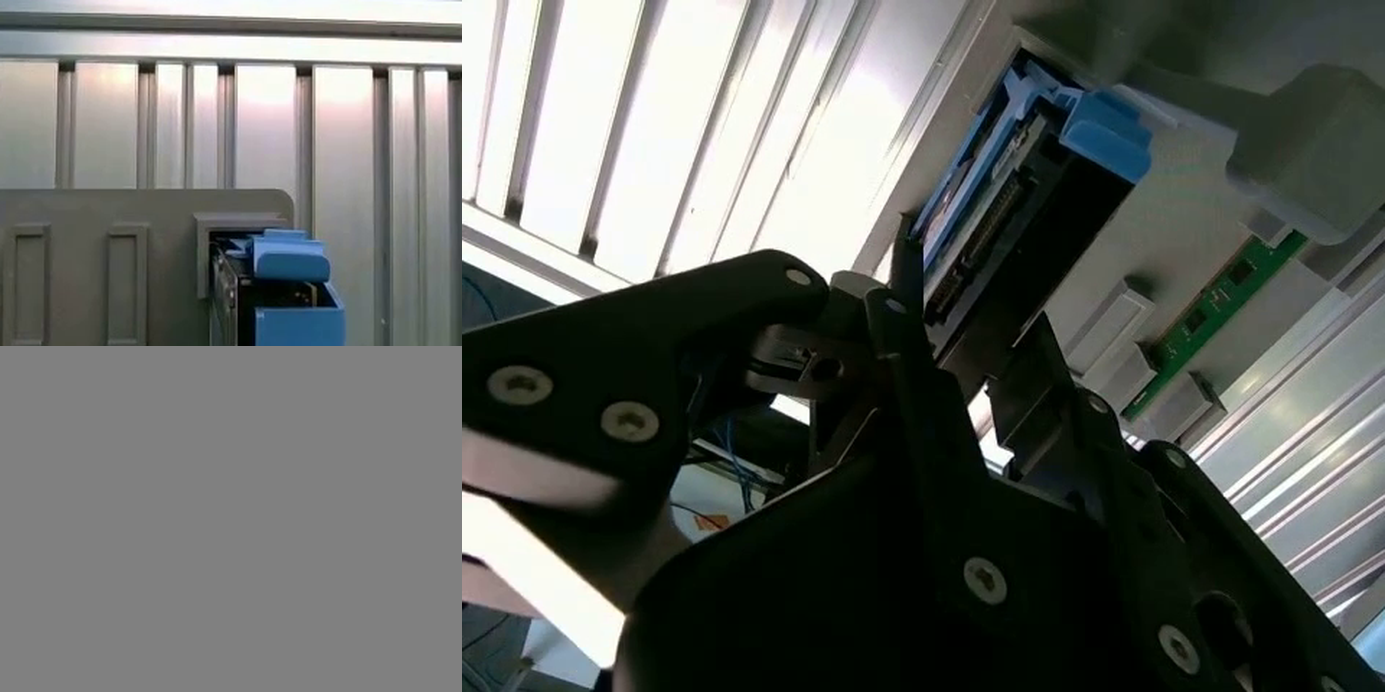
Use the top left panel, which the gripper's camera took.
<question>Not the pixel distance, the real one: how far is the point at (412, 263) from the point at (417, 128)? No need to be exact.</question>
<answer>7 centimeters</answer>
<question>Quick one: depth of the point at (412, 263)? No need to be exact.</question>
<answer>29 centimeters</answer>
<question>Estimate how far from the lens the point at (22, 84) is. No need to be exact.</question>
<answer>29 centimeters</answer>
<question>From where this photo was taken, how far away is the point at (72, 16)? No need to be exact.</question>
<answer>29 centimeters</answer>
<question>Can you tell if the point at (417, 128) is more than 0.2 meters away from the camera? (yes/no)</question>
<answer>yes</answer>
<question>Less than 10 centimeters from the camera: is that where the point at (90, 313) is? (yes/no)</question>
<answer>no</answer>
